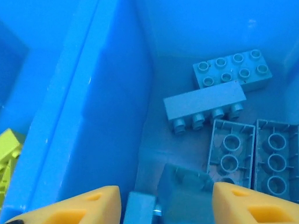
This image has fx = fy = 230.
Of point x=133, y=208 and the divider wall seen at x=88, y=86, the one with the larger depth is point x=133, y=208.
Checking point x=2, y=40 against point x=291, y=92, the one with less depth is point x=291, y=92.
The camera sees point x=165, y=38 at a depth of 8.1 inches.
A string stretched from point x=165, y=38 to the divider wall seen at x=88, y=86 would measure 4.8 inches.
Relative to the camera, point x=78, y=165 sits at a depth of 3.9 inches.
